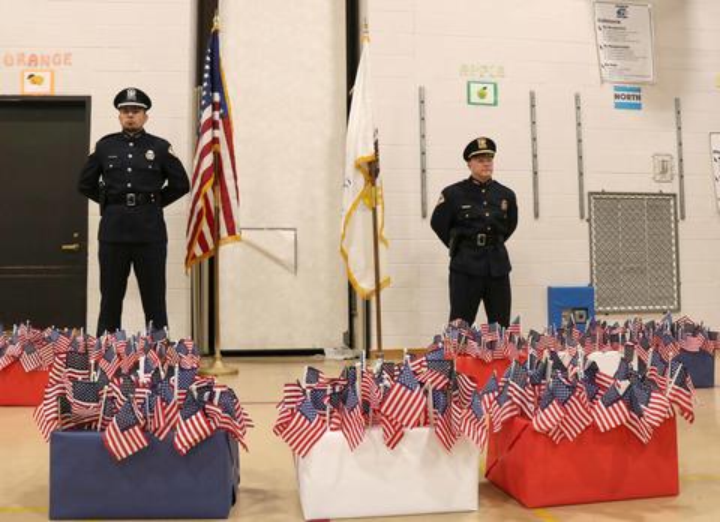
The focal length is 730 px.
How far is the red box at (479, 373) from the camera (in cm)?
338.7
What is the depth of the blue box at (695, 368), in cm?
368.2
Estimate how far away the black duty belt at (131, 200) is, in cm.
427.0
